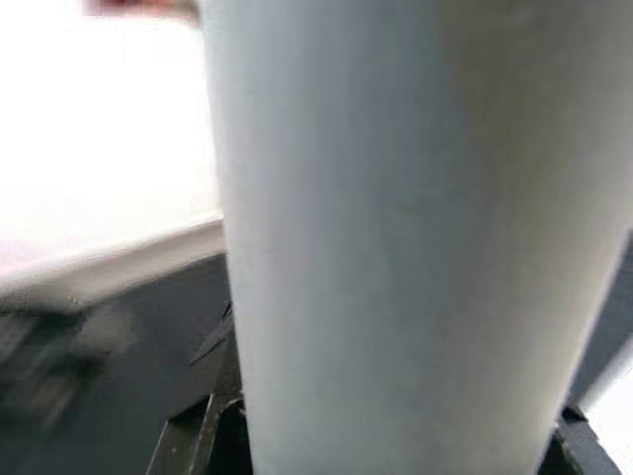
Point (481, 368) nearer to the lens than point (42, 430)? Yes.
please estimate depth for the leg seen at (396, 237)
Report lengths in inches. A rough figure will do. Approx. 2 inches.
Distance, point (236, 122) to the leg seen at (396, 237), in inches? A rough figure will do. Approx. 1 inch.
